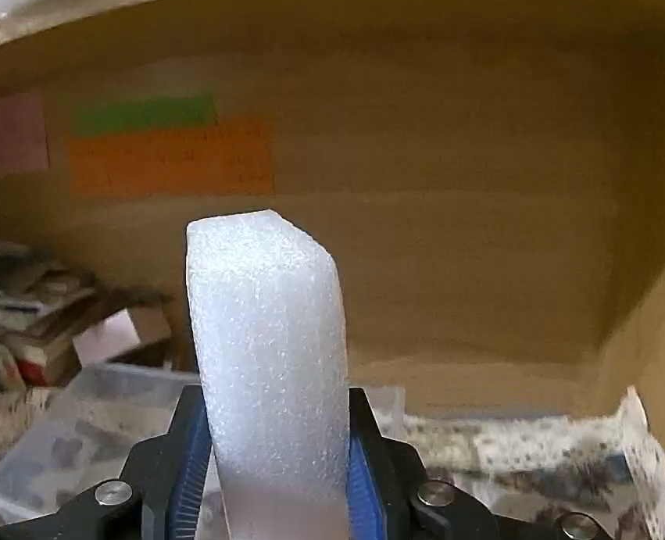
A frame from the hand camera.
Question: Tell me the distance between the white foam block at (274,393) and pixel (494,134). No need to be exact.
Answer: 357 mm

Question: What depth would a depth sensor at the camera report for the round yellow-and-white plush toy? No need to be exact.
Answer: can't see any round yellow-and-white plush toy

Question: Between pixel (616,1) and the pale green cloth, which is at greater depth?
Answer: no pale green cloth visible

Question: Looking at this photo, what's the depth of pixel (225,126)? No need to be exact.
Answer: 403 mm

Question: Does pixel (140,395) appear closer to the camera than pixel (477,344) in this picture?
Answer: yes

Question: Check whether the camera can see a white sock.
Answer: no

